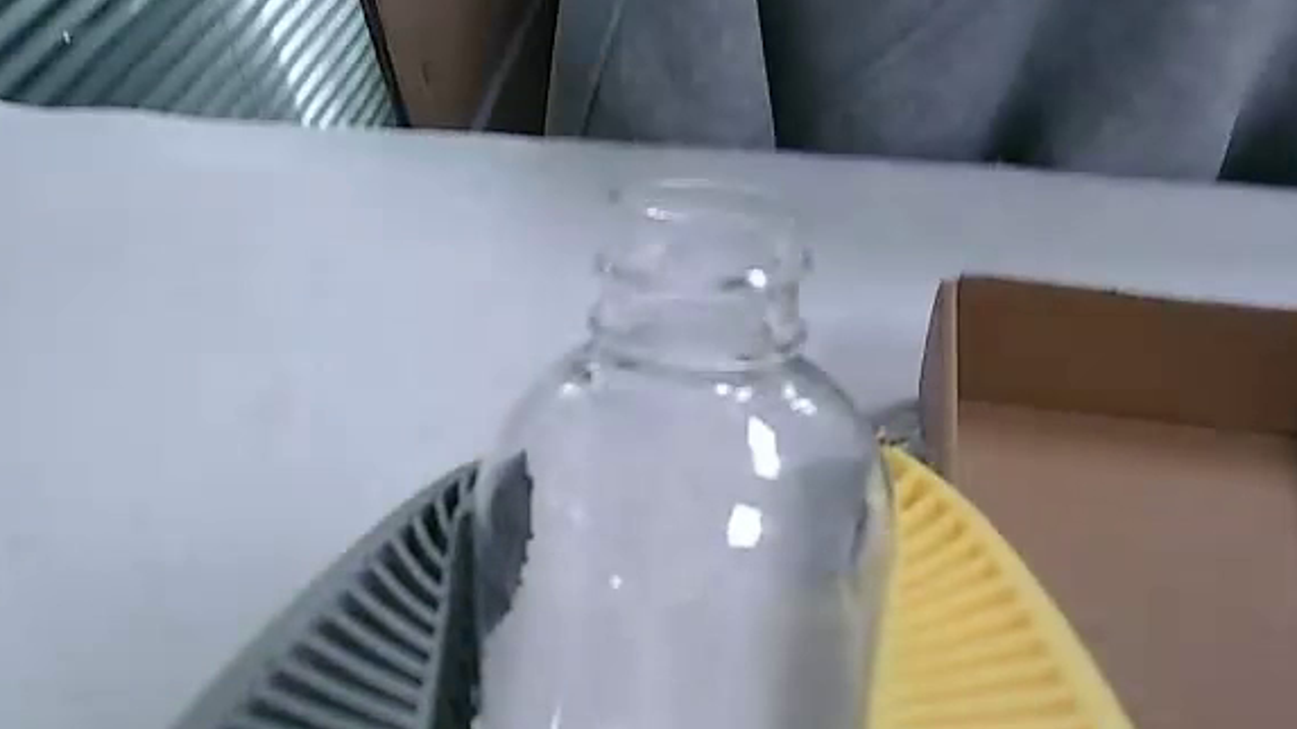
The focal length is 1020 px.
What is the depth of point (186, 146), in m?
0.512
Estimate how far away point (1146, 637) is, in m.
0.296
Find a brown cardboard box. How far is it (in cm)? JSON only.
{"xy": [1162, 451], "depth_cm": 34.4}
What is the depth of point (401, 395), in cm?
37.8
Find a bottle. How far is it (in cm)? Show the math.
Location: (677, 533)
Edge pixels: (476, 519), (877, 523)
Size in the image = √((877 − 476)² + (523 − 519)²) = 401 px
Real size ≈ 4.3 cm
Depth = focal length × real size ÷ size in the image = 1020 × 4.3 ÷ 401 = 10.9 cm
